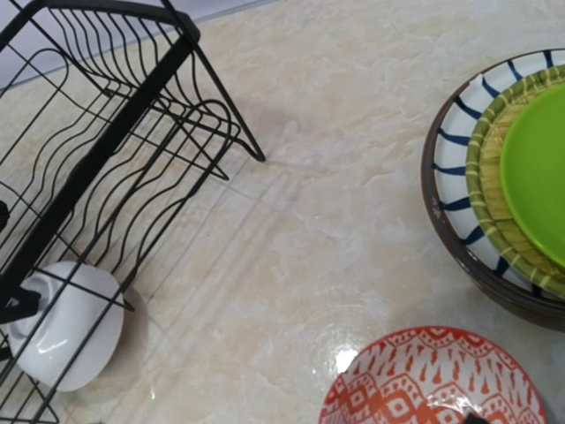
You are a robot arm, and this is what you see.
Tell me the distance from the camera to point [402, 134].
1: 6.5 in 2: 30.9 in 3: 14.2 in 4: 67.4 in
3
does the camera sit more than 4.1 in from point [366, 374]
1: No 2: Yes
2
Measure how far point [230, 123] and point [366, 374] are from each other.
1: 14.5 in 2: 9.7 in
2
Of point [230, 123] and point [425, 148], which sits deeper in the scene?
1: point [230, 123] 2: point [425, 148]
1
camera to point [137, 393] distance pls
1: 7.3 in 2: 13.5 in 3: 3.9 in 4: 25.0 in
2
What's the depth to point [166, 205]?
1: 5.2 in 2: 2.9 in 3: 9.3 in 4: 16.7 in
4
